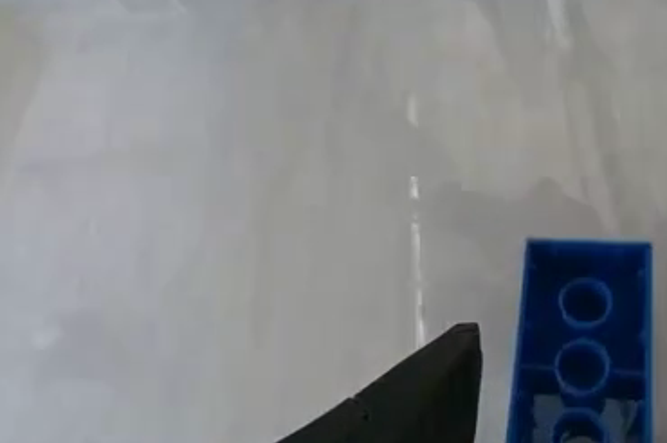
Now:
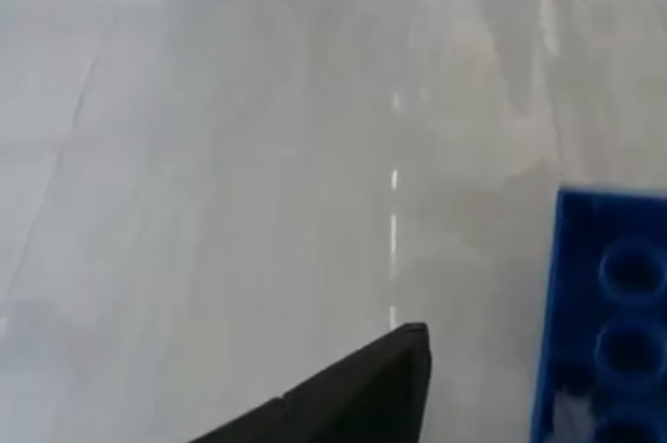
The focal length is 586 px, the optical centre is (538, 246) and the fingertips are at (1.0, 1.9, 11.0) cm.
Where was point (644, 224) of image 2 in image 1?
[593, 264]
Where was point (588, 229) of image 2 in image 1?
[549, 269]
